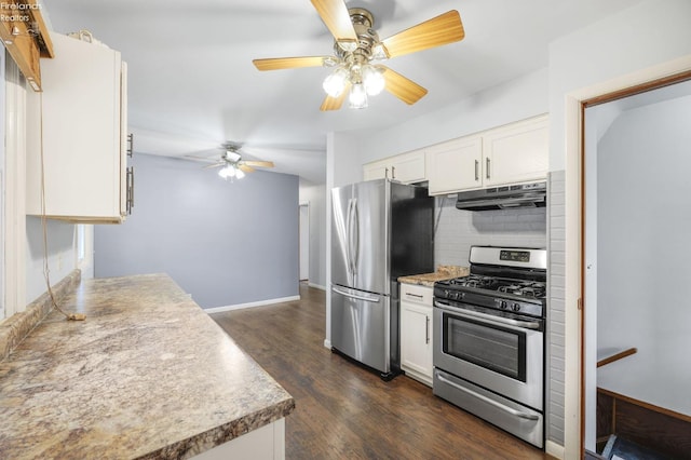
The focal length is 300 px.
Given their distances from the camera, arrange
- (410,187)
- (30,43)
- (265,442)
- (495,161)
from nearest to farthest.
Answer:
(265,442) → (30,43) → (495,161) → (410,187)

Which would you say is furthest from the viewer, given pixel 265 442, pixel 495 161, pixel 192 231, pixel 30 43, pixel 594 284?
pixel 192 231

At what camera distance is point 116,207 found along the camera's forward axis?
125 centimetres

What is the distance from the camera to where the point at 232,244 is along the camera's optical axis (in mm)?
5191

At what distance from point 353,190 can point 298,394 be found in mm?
1890

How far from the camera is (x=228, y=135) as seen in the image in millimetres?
3607

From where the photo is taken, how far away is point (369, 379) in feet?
9.12

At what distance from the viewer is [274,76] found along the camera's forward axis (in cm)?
225

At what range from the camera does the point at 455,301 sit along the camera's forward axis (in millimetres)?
2295

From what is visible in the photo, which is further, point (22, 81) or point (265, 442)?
point (22, 81)

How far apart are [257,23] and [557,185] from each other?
6.49ft

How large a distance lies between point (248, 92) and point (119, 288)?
1.78m

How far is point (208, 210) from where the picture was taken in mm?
4969

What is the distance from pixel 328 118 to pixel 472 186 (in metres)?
1.54

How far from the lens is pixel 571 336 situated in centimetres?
177

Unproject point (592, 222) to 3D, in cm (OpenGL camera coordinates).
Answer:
(156, 4, -192)

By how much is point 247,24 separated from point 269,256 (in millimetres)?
4297

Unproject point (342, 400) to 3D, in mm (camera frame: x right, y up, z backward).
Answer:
(-21, -1351, -2420)

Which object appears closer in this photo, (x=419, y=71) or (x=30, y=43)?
(x=30, y=43)

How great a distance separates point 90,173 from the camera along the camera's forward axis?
1.20 metres

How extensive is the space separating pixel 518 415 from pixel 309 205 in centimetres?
619

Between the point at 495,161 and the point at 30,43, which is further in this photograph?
the point at 495,161

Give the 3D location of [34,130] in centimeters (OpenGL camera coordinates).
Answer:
(-114, 37, -112)
